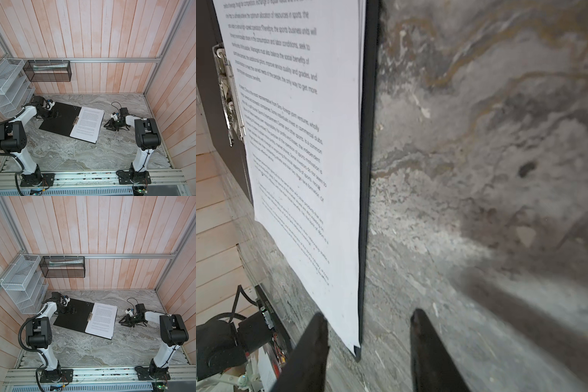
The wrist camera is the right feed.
What distance separates the surface at (271, 210) from the camera? Answer in centimeters.

about 26.5 cm

i need the depth for the files at (292, 134)
Answer in centimeters.

about 16.9 cm

What is the depth value of the surface at (284, 186)? Answer in centimeters.

about 21.4 cm

Distance of the surface at (313, 232) from the lens? Answer in centimeters.

about 19.4 cm

camera to the surface at (528, 250) distance pls
Answer in centimeters.

about 7.9 cm

i need the depth for the surface at (321, 176)
Answer in centimeters.

about 15.4 cm

